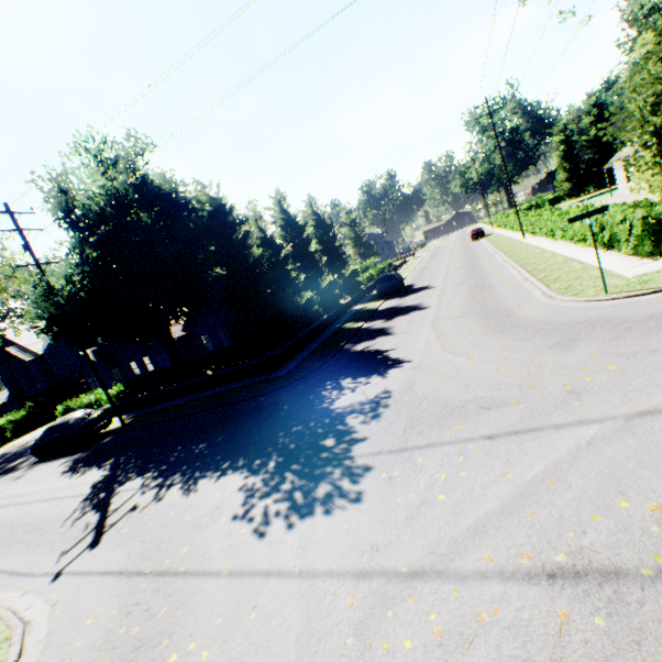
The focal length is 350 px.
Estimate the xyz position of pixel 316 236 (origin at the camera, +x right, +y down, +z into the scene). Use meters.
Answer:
(-1.39, -8.72, 33.02)

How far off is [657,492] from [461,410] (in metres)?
3.52

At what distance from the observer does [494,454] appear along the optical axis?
5651mm

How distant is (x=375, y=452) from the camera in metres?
7.06

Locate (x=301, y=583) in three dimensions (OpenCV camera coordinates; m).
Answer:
(-0.39, 3.38, 4.63)

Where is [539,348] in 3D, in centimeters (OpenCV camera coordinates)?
(523, 44, 882)

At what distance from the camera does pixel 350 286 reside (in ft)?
114

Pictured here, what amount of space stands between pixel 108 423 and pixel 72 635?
15879 mm

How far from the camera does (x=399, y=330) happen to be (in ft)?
53.5

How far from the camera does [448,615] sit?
3556 millimetres

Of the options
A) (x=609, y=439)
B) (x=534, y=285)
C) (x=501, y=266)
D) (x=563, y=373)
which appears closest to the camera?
(x=609, y=439)

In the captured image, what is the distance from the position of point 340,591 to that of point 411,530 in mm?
1211

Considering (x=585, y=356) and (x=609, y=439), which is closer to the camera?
(x=609, y=439)

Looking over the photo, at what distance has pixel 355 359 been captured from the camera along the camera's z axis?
14360 millimetres

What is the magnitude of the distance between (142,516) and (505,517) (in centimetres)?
791

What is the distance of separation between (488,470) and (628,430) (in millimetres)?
2028

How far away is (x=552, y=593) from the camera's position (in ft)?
11.1

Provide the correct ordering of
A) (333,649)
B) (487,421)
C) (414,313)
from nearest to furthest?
(333,649) → (487,421) → (414,313)

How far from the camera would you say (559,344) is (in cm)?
858

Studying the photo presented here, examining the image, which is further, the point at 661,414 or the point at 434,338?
the point at 434,338

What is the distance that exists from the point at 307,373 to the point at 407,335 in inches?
177

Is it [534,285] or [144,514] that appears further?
[534,285]

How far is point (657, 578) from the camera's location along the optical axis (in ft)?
10.4
